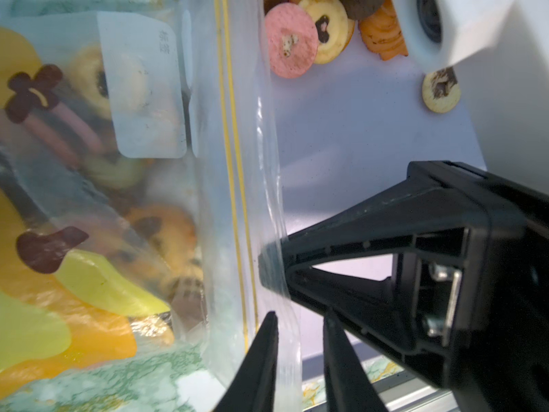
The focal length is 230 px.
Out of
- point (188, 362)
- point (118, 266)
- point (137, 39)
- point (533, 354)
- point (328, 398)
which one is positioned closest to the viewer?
point (533, 354)

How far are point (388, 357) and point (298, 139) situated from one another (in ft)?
0.374

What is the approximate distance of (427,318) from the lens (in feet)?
0.247

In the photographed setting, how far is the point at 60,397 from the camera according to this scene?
16.5cm

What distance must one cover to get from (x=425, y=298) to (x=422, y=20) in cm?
8.4

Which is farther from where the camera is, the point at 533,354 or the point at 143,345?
the point at 143,345

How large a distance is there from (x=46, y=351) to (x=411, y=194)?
185mm

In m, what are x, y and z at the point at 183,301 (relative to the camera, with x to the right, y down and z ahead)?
(-0.059, 0.058, 0.162)

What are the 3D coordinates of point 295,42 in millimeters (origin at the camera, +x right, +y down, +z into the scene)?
(11, -80, 116)

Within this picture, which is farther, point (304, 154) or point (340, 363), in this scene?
point (304, 154)

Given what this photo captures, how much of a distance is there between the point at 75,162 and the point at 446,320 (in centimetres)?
17.0

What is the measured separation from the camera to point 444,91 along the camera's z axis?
5.67 inches

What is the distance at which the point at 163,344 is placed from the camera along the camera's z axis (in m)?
0.163

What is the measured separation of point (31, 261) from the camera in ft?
0.422

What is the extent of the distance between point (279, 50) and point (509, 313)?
0.137 meters

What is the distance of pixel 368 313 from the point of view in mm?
92

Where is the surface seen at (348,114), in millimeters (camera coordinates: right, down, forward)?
(49, -57, 145)

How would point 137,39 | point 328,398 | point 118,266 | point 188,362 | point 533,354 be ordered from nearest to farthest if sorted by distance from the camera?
1. point 533,354
2. point 328,398
3. point 137,39
4. point 118,266
5. point 188,362

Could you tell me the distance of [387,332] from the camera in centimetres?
8.6

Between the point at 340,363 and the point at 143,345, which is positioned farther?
the point at 143,345

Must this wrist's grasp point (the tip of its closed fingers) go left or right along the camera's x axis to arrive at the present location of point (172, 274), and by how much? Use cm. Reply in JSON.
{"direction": "left", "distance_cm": 7.4}

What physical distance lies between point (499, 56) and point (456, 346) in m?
0.081

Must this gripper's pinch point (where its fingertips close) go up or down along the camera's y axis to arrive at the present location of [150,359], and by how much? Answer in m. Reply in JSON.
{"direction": "down", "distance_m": 0.050}

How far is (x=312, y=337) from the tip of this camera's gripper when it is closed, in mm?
101

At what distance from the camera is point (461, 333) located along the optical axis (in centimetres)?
6.7

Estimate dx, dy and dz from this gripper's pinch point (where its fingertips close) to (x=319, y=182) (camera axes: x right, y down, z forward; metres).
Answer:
(0.022, -0.061, 0.056)

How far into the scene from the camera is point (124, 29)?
4.31 inches
